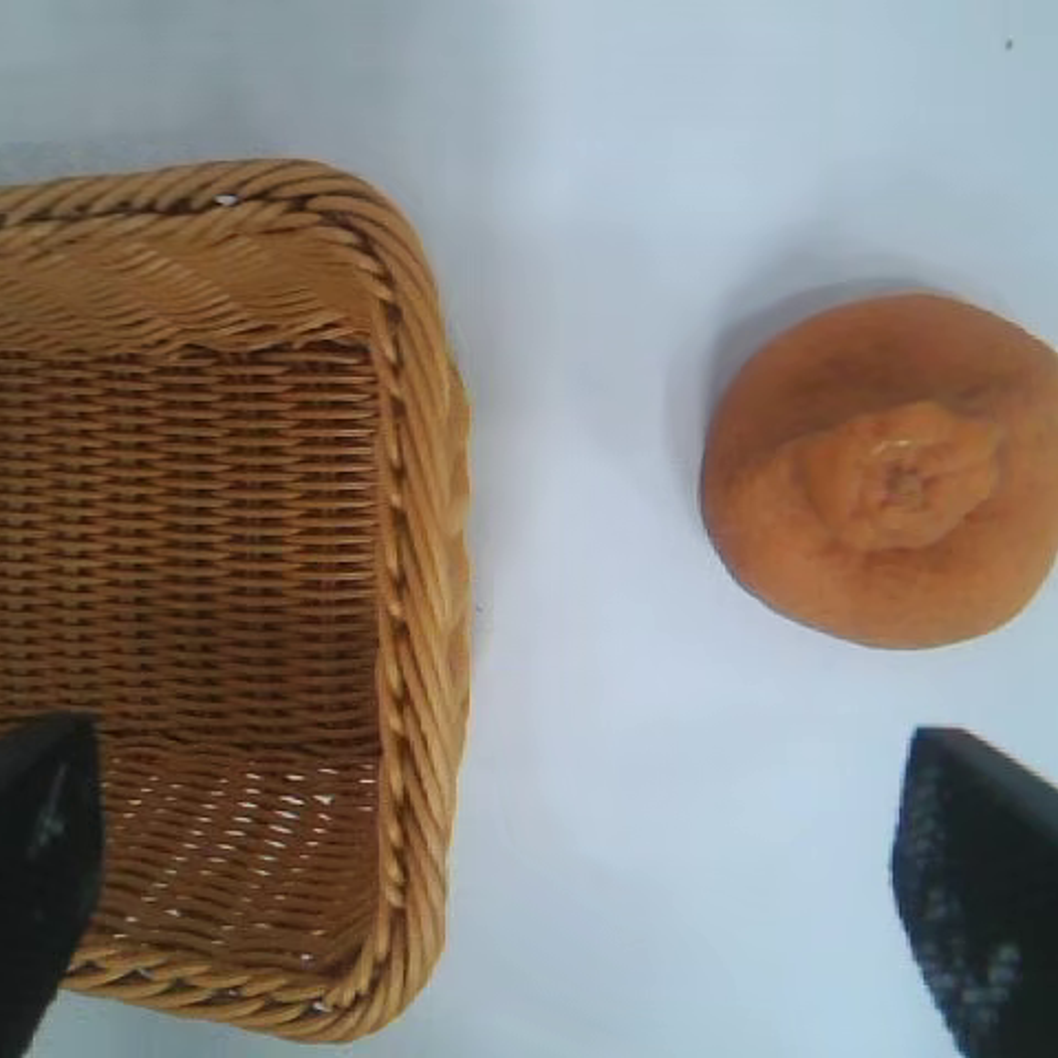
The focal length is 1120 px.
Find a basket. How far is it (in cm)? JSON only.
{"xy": [128, 430], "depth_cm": 34.7}
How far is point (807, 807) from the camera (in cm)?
30.0
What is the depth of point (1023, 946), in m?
0.098
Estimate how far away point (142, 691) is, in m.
0.350
